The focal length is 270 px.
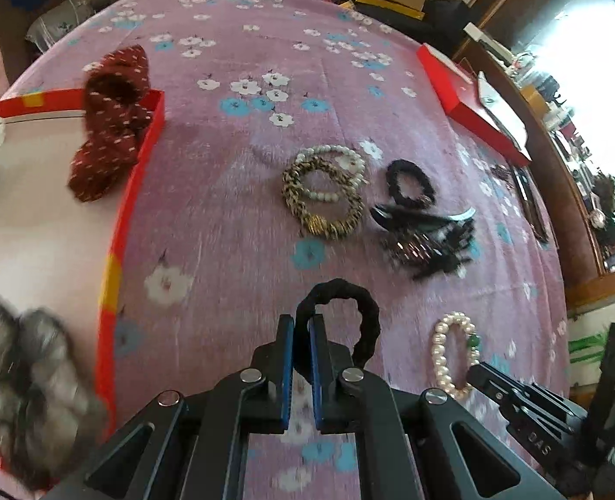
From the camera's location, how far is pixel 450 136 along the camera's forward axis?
0.309 m

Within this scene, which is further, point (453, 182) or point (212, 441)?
point (453, 182)

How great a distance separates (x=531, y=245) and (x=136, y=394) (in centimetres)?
49.3

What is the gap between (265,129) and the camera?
0.650ft

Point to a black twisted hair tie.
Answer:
(349,310)

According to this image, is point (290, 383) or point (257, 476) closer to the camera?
point (290, 383)

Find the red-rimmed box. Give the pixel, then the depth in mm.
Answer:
(129, 206), 127 mm

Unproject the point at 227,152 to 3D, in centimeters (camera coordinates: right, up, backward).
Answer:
(-5.7, 7.0, -17.9)

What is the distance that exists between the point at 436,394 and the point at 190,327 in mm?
122

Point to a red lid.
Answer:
(464, 102)

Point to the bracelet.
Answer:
[439, 345]

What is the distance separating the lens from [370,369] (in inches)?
6.21

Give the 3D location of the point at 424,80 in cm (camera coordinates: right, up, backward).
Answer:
(20.6, 29.5, -36.5)

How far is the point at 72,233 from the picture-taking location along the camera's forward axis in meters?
0.114

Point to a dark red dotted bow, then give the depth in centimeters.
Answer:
[112, 128], 9.8 centimeters

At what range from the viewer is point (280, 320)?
0.113m

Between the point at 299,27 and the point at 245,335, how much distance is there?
1.360 feet

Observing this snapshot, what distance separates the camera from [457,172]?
27.9 cm

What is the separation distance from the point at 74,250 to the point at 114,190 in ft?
0.150

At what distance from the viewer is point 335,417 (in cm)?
6.5

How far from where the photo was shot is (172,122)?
17.2 centimetres

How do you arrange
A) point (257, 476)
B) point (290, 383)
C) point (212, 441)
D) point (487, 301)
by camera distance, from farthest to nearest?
point (487, 301), point (257, 476), point (290, 383), point (212, 441)

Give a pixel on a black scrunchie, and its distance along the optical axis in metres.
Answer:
(410, 181), 0.236 metres
